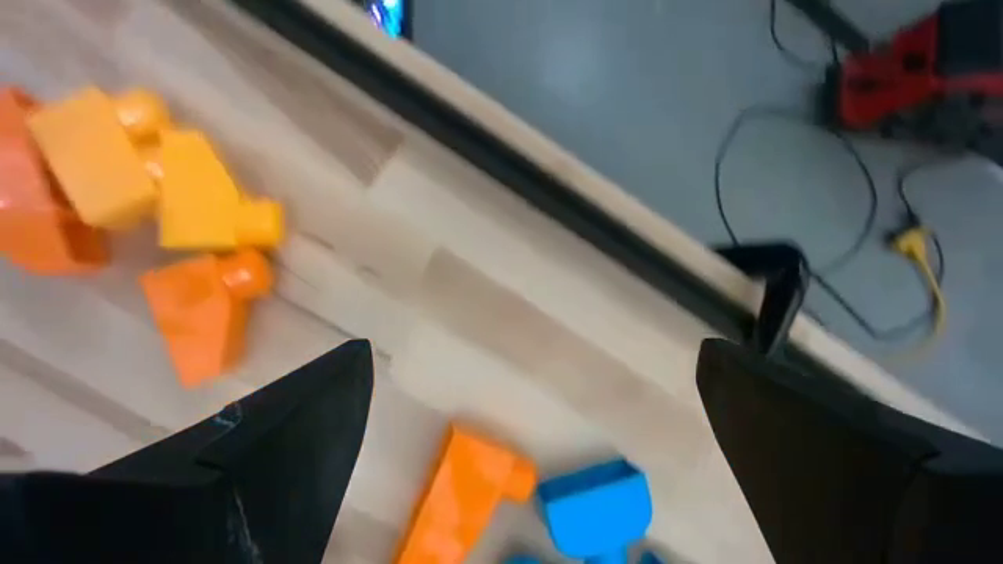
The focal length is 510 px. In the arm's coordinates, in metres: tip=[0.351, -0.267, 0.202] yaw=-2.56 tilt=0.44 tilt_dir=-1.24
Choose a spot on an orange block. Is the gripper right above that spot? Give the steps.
Orange block: at (199, 290)
Going straight down, the gripper lands at: (477, 330)
Error right in the picture ≈ -0.148 m
Error up in the picture ≈ 0.022 m
Picture right, in the arm's axes = (cos(yaw), sin(yaw)) = (cos(-2.56), sin(-2.56)) = (-0.836, -0.549)
Picture up, in the arm's axes = (-sin(yaw), cos(yaw)) = (0.549, -0.836)
Move = error right * picture right + error up * picture up = -0.148 * (-0.836, -0.549) + 0.022 * (0.549, -0.836) = (0.136, 0.063) m
Goal = tip + move = (0.351, -0.267) + (0.136, 0.063) = (0.487, -0.204) m
Distance to move = sqrt(0.136^2 + 0.063^2) = 0.150 m
Lined up (within 0.02 m)? 0.150 >= 0.02, so no
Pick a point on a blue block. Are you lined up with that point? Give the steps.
Blue block: at (593, 500)
Going straight down, the gripper lands at: (477, 330)
Error right in the picture ≈ 0.067 m
Error up in the picture ≈ -0.098 m
Picture right, in the arm's axes = (cos(yaw), sin(yaw)) = (cos(-2.56), sin(-2.56)) = (-0.836, -0.549)
Picture up, in the arm's axes = (-sin(yaw), cos(yaw)) = (0.549, -0.836)
Move = error right * picture right + error up * picture up = 0.067 * (-0.836, -0.549) + (-0.098) * (0.549, -0.836) = (-0.110, 0.045) m
Goal = tip + move = (0.351, -0.267) + (-0.110, 0.045) = (0.241, -0.222) m
Distance to move = sqrt((-0.110)^2 + 0.045^2) = 0.119 m
Lined up (within 0.02 m)? 0.119 >= 0.02, so no
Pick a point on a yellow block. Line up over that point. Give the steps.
Yellow block: at (88, 148)
Going straight down, the gripper lands at: (477, 330)
Error right in the picture ≈ -0.204 m
Error up in the picture ≈ 0.094 m
Picture right, in the arm's axes = (cos(yaw), sin(yaw)) = (cos(-2.56), sin(-2.56)) = (-0.836, -0.549)
Picture up, in the arm's axes = (-sin(yaw), cos(yaw)) = (0.549, -0.836)
Move = error right * picture right + error up * picture up = -0.204 * (-0.836, -0.549) + 0.094 * (0.549, -0.836) = (0.222, 0.033) m
Goal = tip + move = (0.351, -0.267) + (0.222, 0.033) = (0.573, -0.234) m
Distance to move = sqrt(0.222^2 + 0.033^2) = 0.224 m
Already lined up (within 0.02 m)? 0.224 >= 0.02, so no
